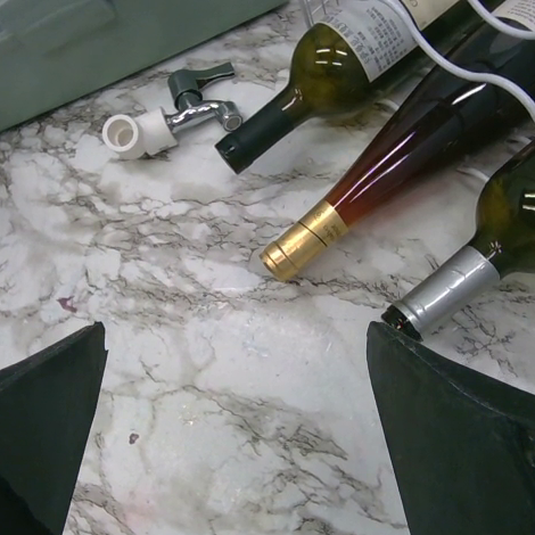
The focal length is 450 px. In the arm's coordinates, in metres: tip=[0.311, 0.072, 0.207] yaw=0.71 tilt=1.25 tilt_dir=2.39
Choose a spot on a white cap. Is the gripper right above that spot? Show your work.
White cap: at (132, 137)
Spot straight below the gripper: (331, 393)
Gap right in the image ≈ -0.159 m
Gap up in the image ≈ 0.231 m
Image right, in the arm's axes = (cos(yaw), sin(yaw)) = (cos(0.71), sin(0.71)) = (0.758, 0.652)
Image up, in the arm's axes = (-sin(yaw), cos(yaw)) = (-0.652, 0.758)
Move = gap right × image right + gap up × image up = -0.159 × (0.758, 0.652) + 0.231 × (-0.652, 0.758) = (-0.271, 0.071) m
New position = tip + move = (0.311, 0.072) + (-0.271, 0.071) = (0.040, 0.143) m
Length of the move = √((-0.271)² + 0.071²) = 0.280 m
Lined up (within 0.02 m)? 0.280 ≥ 0.02, so no
